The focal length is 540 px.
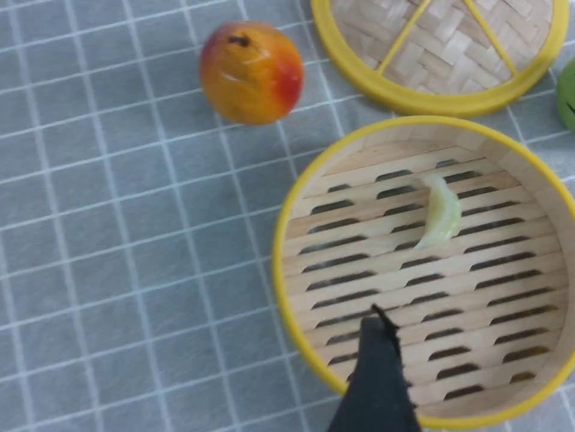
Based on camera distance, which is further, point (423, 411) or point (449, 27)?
point (449, 27)

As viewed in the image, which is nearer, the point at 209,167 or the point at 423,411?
the point at 423,411

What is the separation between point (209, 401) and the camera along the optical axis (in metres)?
0.402

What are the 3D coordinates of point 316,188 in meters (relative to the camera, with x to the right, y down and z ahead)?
(0.022, -0.021, 0.413)

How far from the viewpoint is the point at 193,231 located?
436mm

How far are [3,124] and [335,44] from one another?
0.933 feet

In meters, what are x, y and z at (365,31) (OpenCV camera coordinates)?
(0.066, -0.157, 0.463)

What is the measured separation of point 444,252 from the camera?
39.8 centimetres

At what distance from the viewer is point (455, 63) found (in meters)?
0.454

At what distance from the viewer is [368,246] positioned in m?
0.402

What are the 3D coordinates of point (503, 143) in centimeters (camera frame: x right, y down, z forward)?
(15.2, -5.1, 37.7)

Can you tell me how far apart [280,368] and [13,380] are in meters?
0.196

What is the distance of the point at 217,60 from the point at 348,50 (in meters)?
0.133

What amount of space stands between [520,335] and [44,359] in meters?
0.348

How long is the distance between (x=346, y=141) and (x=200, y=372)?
20.3 cm

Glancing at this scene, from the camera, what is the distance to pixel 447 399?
359 mm

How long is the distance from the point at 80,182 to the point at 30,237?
57mm

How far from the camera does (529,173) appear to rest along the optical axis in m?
0.378

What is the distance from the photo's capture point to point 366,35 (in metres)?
0.462

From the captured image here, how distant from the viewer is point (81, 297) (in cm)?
42.3

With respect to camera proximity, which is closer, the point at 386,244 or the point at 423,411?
the point at 423,411
